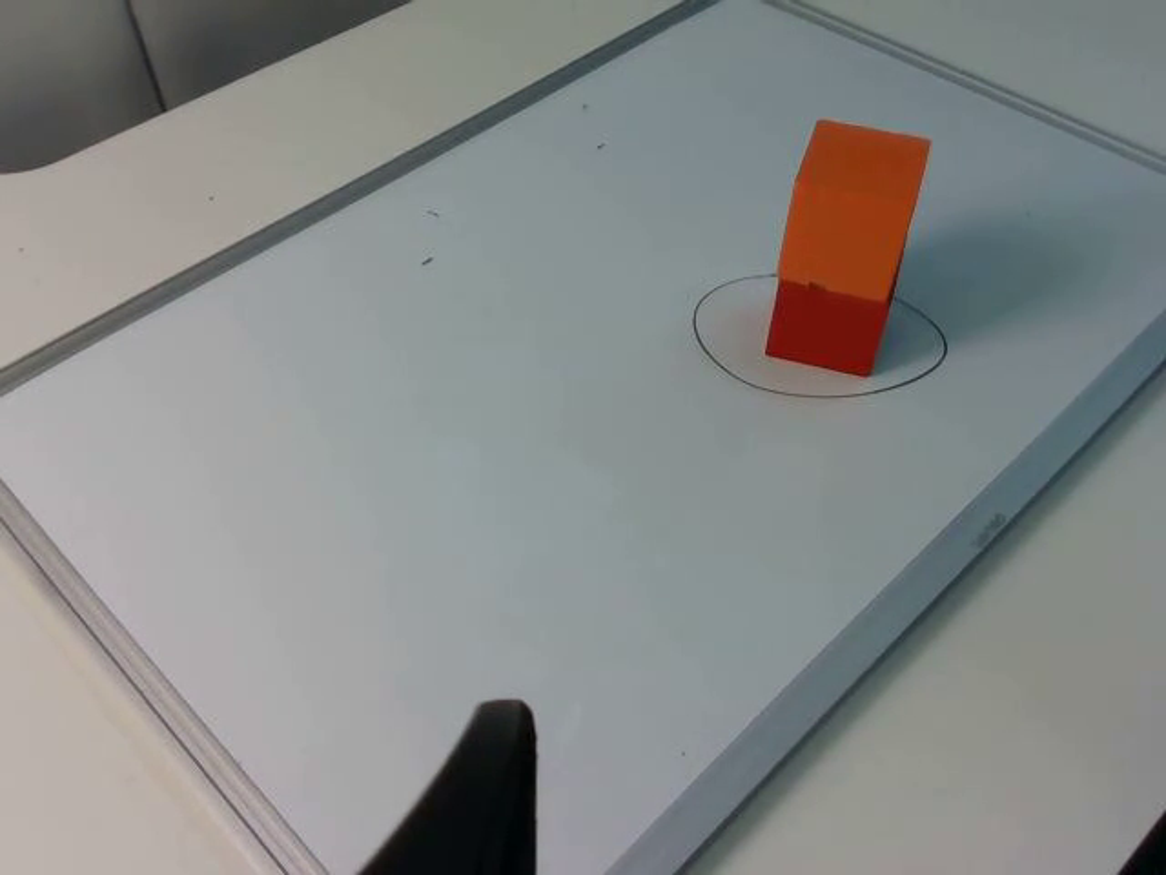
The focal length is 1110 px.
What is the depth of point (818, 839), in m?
0.390
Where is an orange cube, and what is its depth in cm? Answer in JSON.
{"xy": [860, 174], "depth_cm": 46.4}
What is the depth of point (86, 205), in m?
0.651
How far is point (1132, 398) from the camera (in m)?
0.522
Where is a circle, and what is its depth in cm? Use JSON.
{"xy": [731, 318], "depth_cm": 56.0}
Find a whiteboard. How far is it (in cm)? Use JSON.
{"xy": [427, 465], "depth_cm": 50.4}
